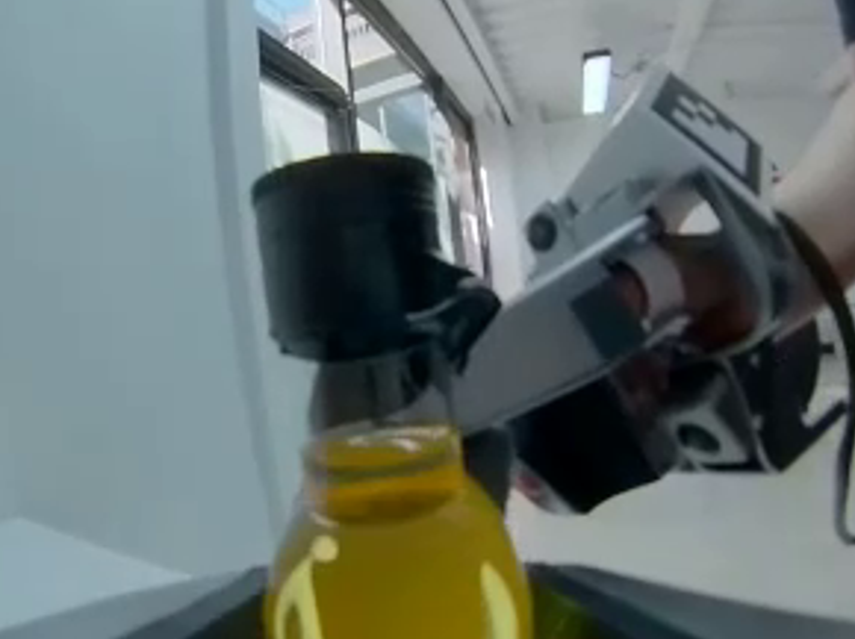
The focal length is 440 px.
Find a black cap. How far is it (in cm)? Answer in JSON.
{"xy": [346, 225], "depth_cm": 7.7}
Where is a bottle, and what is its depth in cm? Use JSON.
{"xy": [399, 608], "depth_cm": 8.0}
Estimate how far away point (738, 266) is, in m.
0.11
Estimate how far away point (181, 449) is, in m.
0.65
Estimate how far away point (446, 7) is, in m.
2.10
